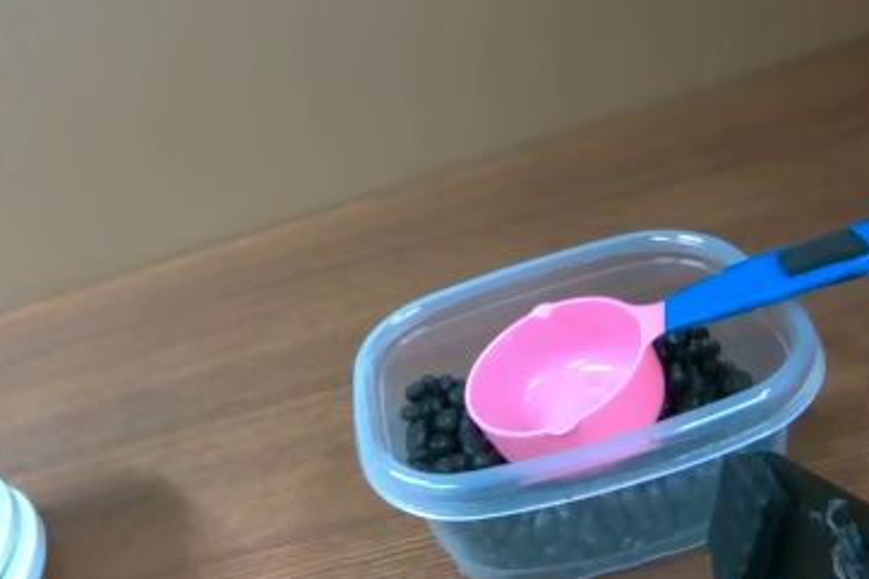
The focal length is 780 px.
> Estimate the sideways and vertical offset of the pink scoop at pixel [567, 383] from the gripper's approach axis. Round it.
Right 8 cm / down 12 cm.
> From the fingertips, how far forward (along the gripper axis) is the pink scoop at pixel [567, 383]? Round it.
Roughly 18 cm.
